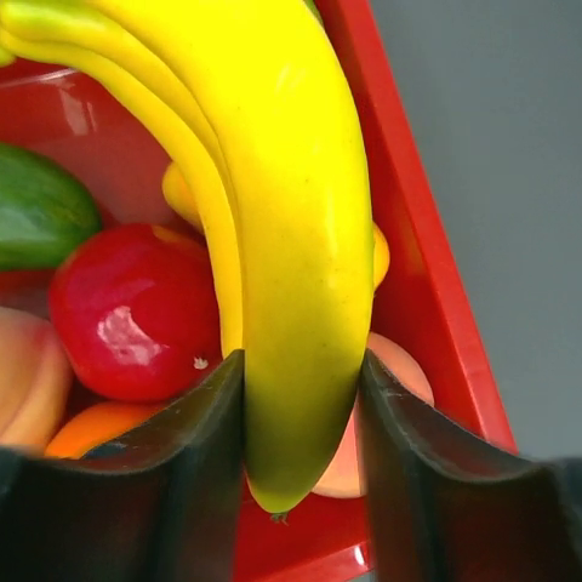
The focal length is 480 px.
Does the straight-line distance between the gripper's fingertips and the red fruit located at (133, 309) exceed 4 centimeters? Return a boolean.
true
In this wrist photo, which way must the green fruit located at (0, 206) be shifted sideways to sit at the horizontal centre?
right
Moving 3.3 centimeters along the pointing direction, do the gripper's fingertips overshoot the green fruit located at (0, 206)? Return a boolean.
false
